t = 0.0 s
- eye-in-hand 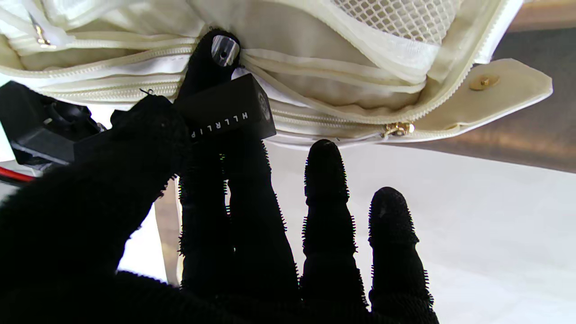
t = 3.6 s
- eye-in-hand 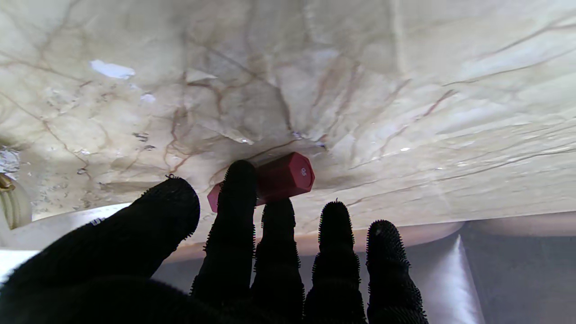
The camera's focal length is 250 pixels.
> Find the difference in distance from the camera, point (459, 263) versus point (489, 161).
Point (459, 263) is 16.8cm farther back.
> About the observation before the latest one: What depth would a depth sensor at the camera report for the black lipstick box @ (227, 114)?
I'd say 11.1cm.
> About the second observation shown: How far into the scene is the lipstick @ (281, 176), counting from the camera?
It's roughly 13.3cm from the lens.
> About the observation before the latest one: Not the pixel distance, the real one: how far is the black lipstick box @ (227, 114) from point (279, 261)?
My estimate is 6.8cm.
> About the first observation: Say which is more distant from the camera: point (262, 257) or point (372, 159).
Point (372, 159) lies farther out.
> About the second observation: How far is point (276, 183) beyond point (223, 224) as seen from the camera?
It's 2.9cm deeper.
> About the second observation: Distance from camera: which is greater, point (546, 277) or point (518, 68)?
That's point (546, 277).
